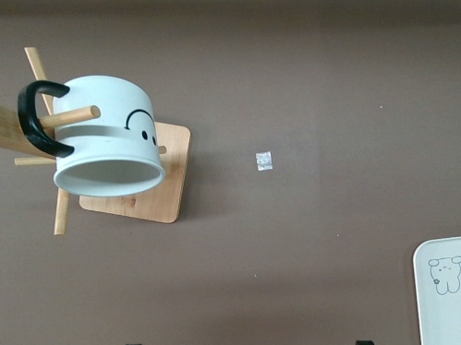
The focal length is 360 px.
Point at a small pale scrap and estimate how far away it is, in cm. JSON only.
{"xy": [264, 158], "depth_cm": 59.3}
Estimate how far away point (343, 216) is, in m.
0.60
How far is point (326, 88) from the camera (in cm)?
59.3
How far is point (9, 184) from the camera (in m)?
0.58
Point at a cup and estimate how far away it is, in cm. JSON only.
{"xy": [106, 155], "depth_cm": 29.6}
